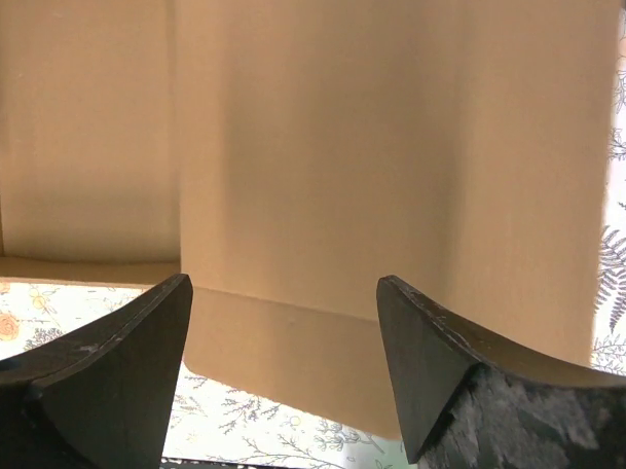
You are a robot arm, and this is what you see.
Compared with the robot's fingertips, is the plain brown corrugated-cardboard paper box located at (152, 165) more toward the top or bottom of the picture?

top

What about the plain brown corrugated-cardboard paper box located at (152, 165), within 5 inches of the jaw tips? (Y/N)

N

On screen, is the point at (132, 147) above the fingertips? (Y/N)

Y

